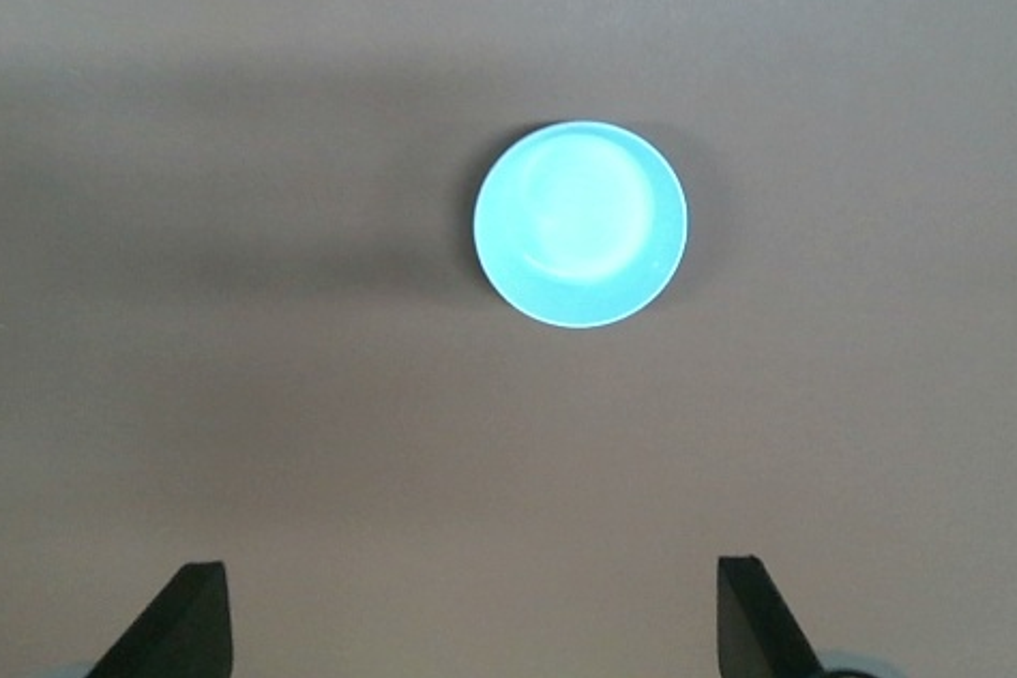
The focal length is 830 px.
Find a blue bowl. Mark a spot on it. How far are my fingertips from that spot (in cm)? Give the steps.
Where the fingertips would meet: pixel (474, 573), depth ≈ 16.4 cm
Blue bowl: pixel (582, 202), depth ≈ 49.6 cm
Ahead = object depth − fingertip depth = 49.6 − 16.4 = 33.2 cm
Right of the fingertips ≈ 4.3 cm
Down from the fingertips ≈ -10.1 cm
Total distance = √(ahead² + right² + down²) = √(33.2² + 4.3² + (-10.1)²) = 35.0 cm
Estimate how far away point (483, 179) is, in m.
0.501
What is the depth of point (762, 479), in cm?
56.6
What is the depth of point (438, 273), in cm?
51.9
